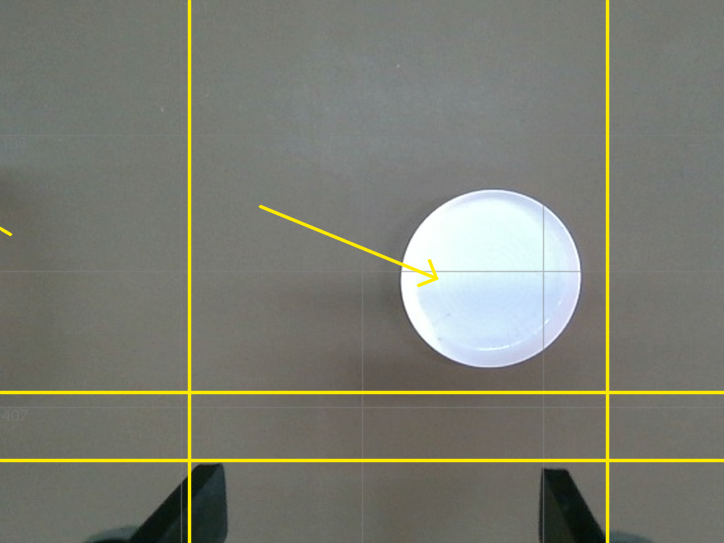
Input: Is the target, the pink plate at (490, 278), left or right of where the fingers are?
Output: right
